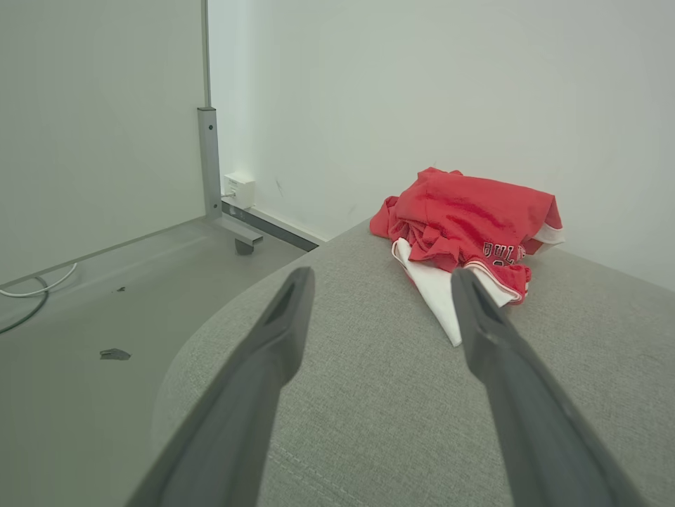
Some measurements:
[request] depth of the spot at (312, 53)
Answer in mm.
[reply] ~867 millimetres.
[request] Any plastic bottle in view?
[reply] No.
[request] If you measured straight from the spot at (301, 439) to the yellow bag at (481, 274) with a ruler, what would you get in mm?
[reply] Not in frame.
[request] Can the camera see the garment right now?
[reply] Yes.
